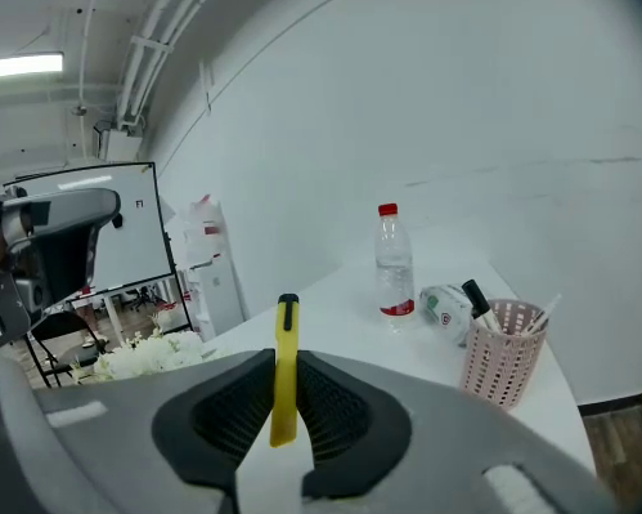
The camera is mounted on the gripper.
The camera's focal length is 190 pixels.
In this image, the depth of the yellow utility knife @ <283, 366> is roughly 4 in.
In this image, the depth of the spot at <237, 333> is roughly 16 in.
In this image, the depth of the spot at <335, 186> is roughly 33 in.
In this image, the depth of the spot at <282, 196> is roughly 39 in.
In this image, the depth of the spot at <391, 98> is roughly 25 in.
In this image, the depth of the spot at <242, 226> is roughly 48 in.
